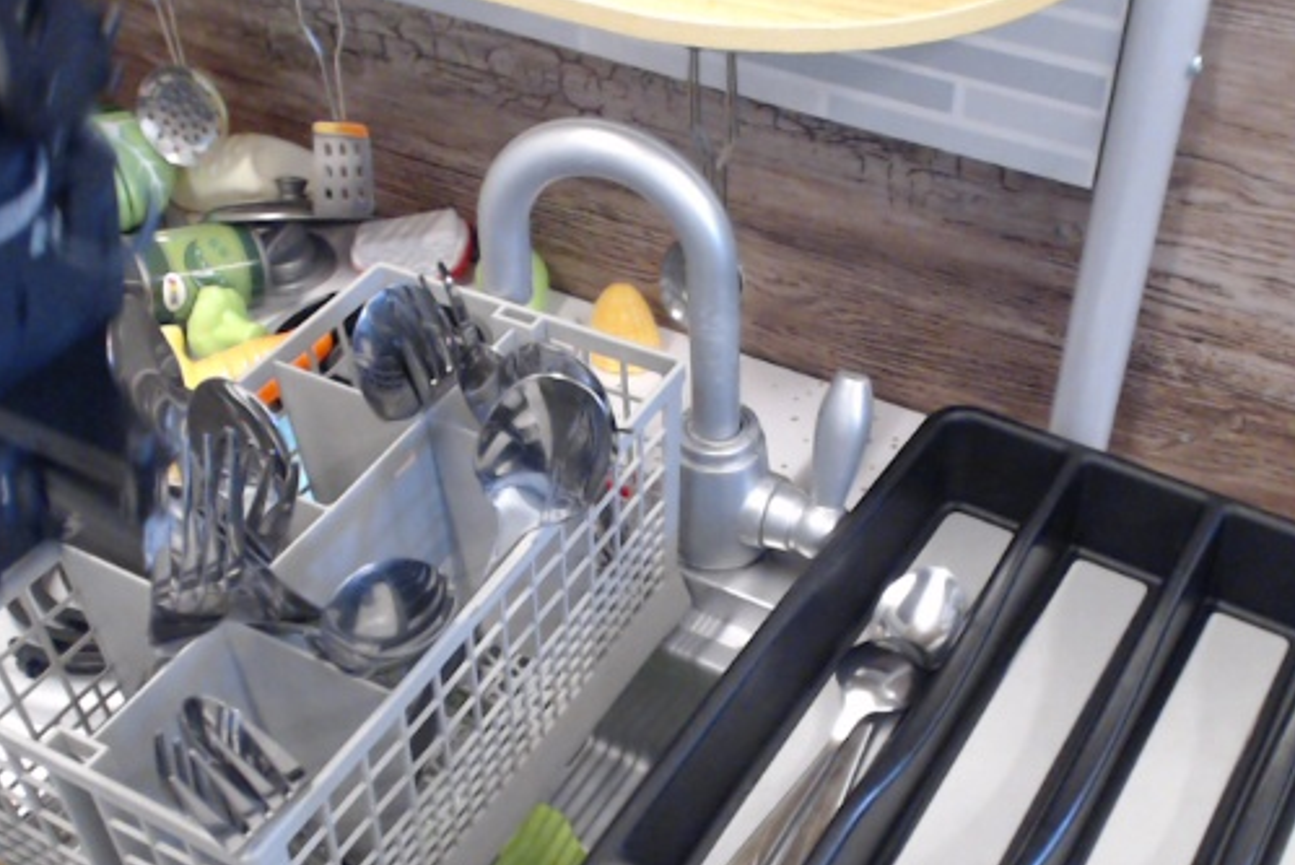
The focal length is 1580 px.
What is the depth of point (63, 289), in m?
0.332
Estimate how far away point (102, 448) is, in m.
0.328
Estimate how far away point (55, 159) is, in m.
0.299
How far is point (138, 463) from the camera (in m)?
0.328
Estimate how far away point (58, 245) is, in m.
0.323
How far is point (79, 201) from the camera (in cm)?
32.2
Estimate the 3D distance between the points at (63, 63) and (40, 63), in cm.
0.9
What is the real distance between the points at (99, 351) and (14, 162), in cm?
5.4
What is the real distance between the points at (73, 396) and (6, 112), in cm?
6.6
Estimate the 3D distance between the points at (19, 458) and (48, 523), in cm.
4.4
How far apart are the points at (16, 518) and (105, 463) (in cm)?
3.9
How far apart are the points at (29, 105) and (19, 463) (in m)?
0.088
